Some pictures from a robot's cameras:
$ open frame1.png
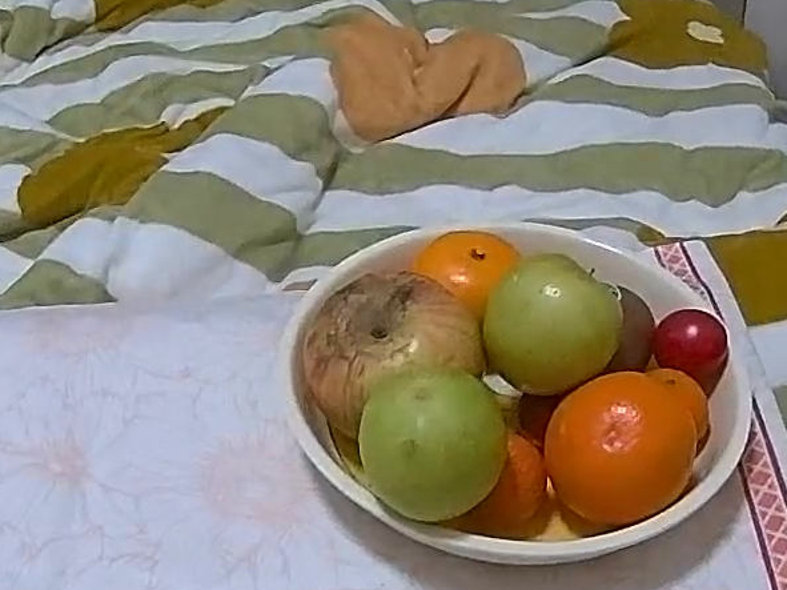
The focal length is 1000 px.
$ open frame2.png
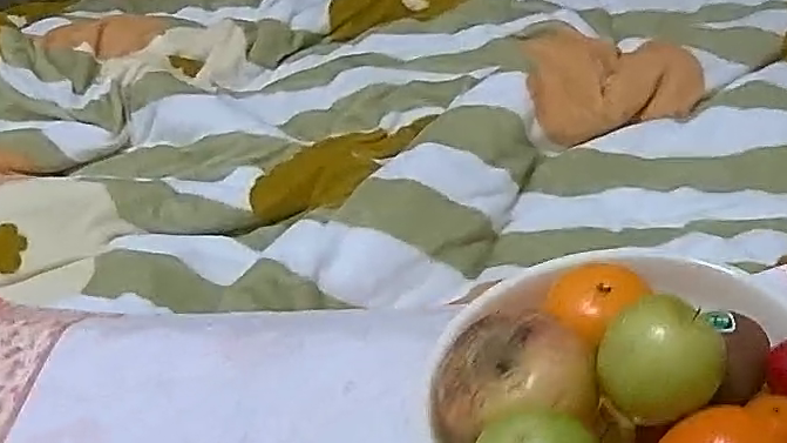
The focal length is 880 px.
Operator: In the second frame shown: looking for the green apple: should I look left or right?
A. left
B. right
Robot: B
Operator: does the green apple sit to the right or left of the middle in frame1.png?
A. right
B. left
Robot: A
